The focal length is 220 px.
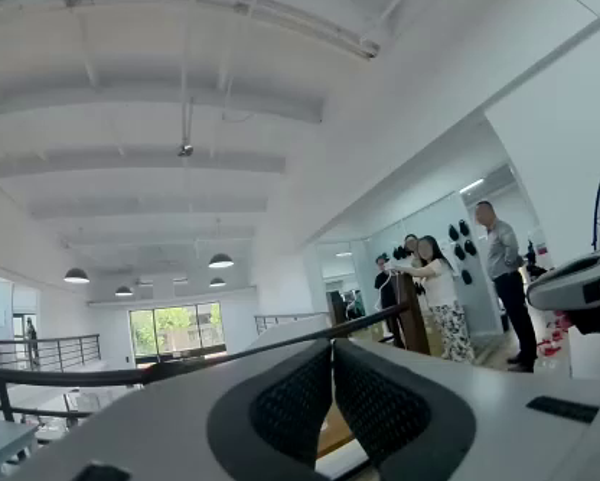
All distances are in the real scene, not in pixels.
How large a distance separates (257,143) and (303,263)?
7.657 feet

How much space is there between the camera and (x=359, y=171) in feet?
7.287

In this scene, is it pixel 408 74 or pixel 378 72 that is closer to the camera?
pixel 408 74

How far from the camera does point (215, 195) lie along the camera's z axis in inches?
182.43

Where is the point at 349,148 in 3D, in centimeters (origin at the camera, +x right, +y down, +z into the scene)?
(55.9, -107.2, 234.8)

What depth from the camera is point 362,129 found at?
211.5 centimetres

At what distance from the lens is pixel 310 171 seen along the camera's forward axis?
126.39 inches

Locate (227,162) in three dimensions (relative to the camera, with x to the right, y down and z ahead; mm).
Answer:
(-1289, -1346, 3643)

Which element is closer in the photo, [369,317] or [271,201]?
[369,317]

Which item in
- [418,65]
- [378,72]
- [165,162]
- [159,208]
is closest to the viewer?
[418,65]

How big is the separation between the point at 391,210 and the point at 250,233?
3973 millimetres

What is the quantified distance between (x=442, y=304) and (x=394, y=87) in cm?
217.6

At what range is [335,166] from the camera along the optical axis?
2.630 m

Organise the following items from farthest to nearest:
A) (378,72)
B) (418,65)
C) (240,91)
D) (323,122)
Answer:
(323,122), (240,91), (378,72), (418,65)

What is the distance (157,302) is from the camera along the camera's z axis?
5.578 meters

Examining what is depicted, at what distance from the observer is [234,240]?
6723 mm

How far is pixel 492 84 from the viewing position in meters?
0.893

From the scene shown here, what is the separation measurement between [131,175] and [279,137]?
8.768 ft

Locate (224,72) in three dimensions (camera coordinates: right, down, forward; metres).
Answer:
(-0.883, -1.826, 2.018)

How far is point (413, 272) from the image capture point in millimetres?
1900

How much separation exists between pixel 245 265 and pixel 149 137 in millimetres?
4762

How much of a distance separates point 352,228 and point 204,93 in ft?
12.969

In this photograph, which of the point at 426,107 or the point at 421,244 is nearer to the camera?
the point at 426,107
